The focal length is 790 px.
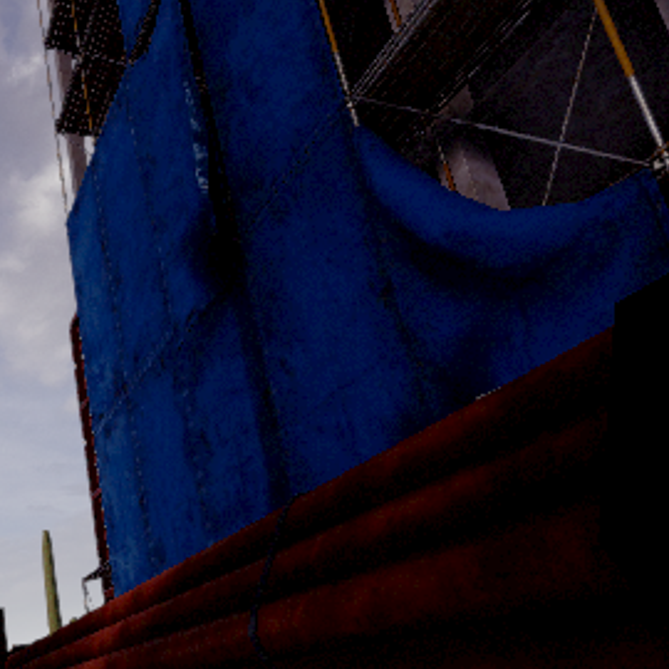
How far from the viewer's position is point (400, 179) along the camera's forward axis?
10.8 meters

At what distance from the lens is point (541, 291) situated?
30.0 ft

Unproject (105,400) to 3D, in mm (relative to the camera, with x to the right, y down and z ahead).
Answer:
(-7060, 2035, 23585)

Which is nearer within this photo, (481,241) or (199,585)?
(199,585)

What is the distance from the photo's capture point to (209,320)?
1692cm

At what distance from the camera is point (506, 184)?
15262 millimetres

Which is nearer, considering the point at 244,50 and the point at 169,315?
the point at 244,50

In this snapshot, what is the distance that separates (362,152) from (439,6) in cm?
210

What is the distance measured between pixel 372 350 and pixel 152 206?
9.30 meters

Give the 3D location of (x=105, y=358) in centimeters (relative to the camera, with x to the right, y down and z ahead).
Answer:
(-703, 74, 2355)

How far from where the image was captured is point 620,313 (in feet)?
4.59

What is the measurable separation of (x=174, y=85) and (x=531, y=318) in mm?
11605

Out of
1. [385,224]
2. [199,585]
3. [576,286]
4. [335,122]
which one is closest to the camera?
[199,585]

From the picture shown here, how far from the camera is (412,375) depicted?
11144 mm

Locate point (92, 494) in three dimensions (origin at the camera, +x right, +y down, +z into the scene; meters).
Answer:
(-10.06, 6.69, 31.64)

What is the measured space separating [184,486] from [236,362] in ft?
13.5

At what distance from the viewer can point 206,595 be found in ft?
8.51

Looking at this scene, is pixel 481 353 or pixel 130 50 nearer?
pixel 481 353

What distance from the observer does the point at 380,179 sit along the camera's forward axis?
1108 centimetres

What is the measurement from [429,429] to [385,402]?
9877 millimetres

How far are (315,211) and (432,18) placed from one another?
3.34 m

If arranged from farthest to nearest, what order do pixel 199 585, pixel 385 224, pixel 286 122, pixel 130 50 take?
1. pixel 130 50
2. pixel 286 122
3. pixel 385 224
4. pixel 199 585

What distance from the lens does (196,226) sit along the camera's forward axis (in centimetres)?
1633
